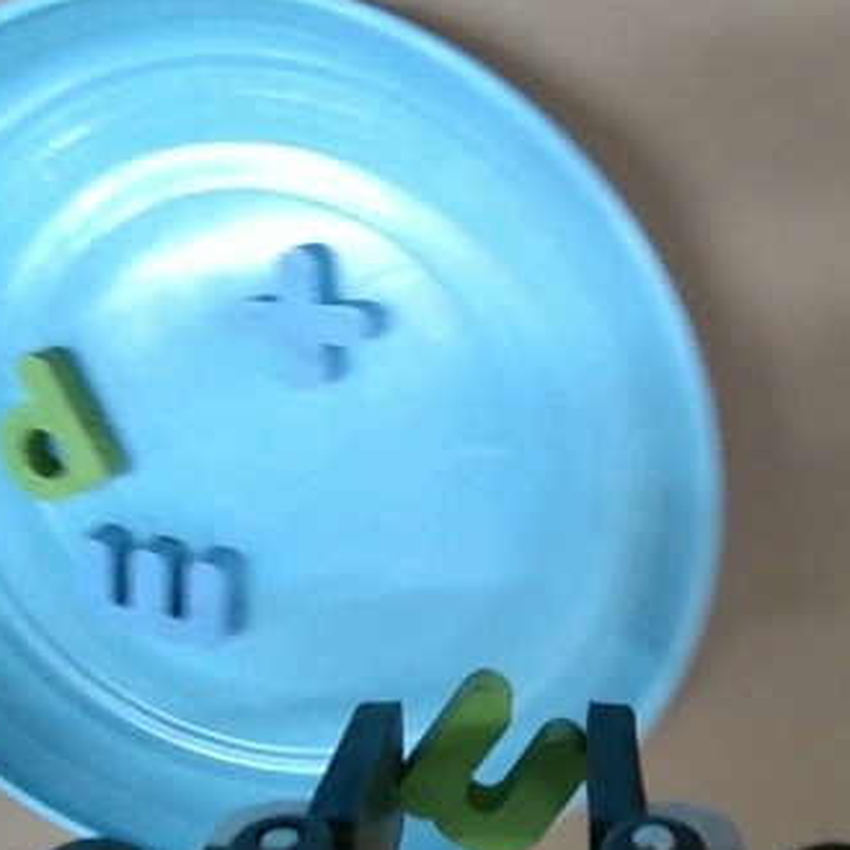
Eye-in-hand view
Operator: Can you estimate how wide the small green letter at pixel <60, 448> actually is?
[1] 3.5 cm
[2] 2.4 cm
Robot: 2
Operator: How far is the blue plate at pixel <375, 342> located from the small green letter at pixel <60, 448>?
[1] 4.8 cm
[2] 7.9 cm
Robot: 2
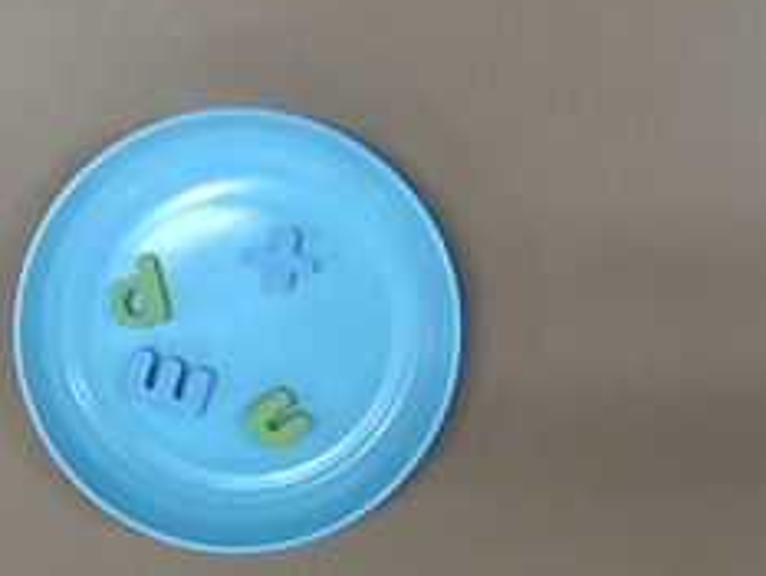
Operator: Can you estimate how wide the blue plate at pixel <238, 301> actually is?
[1] 19.9 cm
[2] 47.0 cm
[3] 30.6 cm
Robot: 1
